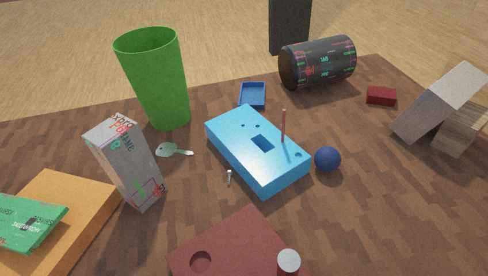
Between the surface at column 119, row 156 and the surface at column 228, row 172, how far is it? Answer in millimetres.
130
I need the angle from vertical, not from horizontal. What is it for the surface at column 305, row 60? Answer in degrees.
43
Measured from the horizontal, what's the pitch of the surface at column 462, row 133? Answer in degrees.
90
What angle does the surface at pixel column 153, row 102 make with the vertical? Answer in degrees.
4
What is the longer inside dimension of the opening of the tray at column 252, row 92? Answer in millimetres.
64
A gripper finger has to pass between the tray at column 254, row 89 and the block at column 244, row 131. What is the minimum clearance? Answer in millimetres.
19
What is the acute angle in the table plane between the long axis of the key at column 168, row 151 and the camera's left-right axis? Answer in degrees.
15
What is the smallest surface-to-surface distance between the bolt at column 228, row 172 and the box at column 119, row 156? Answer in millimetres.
72
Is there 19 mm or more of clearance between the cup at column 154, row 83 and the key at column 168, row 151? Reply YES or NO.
YES
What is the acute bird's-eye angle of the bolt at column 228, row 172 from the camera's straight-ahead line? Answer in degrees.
7
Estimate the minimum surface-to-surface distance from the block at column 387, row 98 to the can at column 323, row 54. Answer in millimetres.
33
